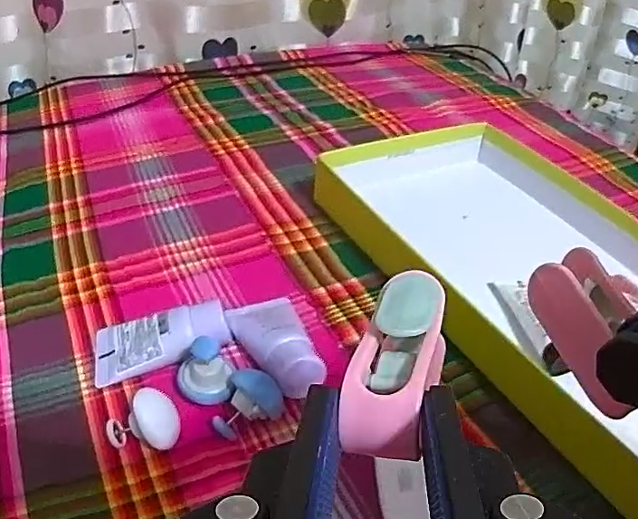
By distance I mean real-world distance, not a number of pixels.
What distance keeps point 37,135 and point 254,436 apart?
14.33 inches

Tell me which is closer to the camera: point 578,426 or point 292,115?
point 578,426

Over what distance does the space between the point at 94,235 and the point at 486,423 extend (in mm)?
257

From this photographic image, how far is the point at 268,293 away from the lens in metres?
0.303

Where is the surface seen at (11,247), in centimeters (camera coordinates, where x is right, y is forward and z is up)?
(-20.1, 32.4, 0.7)

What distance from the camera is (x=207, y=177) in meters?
0.395

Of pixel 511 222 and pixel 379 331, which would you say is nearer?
pixel 379 331

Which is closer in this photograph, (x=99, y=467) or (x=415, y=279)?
(x=415, y=279)

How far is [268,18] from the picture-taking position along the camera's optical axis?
626 mm

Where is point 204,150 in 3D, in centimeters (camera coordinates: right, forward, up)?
(-9.1, 42.8, 8.4)

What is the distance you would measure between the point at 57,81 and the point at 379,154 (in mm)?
365

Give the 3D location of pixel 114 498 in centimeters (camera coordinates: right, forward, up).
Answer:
(-8.6, 20.3, -9.6)

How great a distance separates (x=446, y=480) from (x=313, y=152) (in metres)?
0.366

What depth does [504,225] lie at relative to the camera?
35.9 cm

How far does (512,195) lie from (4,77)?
0.553 m

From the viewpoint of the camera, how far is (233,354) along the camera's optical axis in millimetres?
266

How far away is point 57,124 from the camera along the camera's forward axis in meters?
0.459

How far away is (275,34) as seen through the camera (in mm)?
643

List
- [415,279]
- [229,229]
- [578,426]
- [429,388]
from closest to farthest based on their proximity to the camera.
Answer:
[429,388] → [415,279] → [578,426] → [229,229]

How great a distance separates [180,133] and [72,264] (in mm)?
178

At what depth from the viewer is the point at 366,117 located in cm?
48.9

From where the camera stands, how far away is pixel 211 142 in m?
0.440

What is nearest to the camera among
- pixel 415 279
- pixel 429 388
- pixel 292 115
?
pixel 429 388
